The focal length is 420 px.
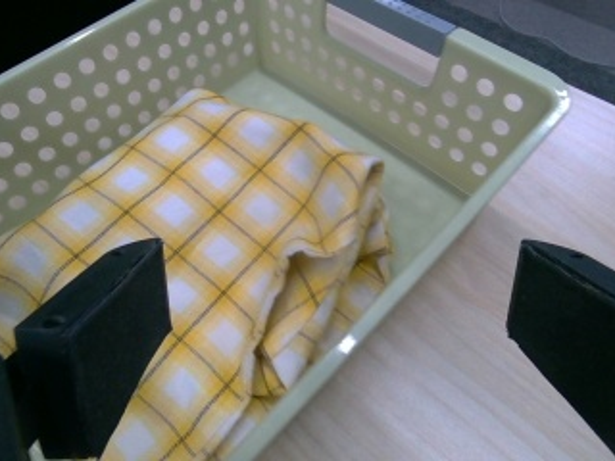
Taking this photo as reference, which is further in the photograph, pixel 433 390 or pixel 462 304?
pixel 462 304

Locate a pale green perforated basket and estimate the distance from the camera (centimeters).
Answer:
[489, 106], 20.6 centimeters

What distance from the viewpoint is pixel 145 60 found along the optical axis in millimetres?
244

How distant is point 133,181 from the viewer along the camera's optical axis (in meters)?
0.20

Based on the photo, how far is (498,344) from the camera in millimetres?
208

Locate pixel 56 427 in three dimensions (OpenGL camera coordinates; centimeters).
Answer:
(-3.8, -3.0, -6.3)

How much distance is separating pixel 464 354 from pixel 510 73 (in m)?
0.13

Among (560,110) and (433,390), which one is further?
(433,390)

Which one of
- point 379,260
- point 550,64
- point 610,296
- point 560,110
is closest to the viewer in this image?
point 610,296

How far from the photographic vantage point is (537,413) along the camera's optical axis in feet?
0.63

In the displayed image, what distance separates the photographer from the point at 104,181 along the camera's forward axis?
205 millimetres

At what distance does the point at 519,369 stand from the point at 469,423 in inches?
1.45

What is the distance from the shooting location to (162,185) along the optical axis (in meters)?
0.20

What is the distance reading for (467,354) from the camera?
0.21 m

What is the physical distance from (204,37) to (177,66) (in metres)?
0.03

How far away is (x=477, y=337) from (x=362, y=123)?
0.15 meters

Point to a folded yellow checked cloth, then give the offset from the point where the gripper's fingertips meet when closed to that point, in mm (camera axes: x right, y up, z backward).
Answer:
(210, 239), offset (-54, 2, -91)

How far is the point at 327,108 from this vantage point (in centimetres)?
29.0

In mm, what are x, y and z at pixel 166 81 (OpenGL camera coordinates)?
(-90, 94, -262)
